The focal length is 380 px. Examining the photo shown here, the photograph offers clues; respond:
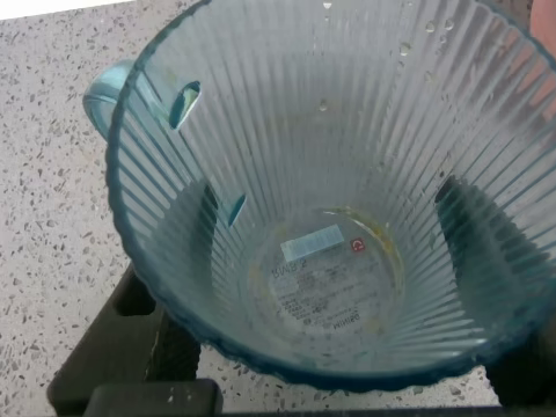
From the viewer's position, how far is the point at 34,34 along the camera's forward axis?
0.816 ft

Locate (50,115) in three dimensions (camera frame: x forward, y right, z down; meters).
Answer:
(0.226, -0.134, -0.055)

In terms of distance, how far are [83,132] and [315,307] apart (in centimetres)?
16.5

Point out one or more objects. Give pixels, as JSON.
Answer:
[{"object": "empty cup", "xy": [357, 191]}]

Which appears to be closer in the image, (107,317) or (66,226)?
(107,317)

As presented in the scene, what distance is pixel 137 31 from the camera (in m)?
0.234

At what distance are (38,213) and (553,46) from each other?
0.245 m

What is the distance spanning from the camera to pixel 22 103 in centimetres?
23.2

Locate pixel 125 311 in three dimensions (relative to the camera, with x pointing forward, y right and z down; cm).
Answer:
(8.0, -3.2, 2.2)

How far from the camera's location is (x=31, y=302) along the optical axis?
0.190 metres

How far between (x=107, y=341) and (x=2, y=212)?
181mm

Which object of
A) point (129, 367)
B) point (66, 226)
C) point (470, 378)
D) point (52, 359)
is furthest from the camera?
point (66, 226)

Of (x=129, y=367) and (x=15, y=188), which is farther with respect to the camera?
(x=15, y=188)

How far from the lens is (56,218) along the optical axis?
0.203 meters

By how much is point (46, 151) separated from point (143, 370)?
0.634ft

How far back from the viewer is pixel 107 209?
0.200m

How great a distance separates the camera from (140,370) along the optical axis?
0.069 m

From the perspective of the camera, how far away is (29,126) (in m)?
0.225
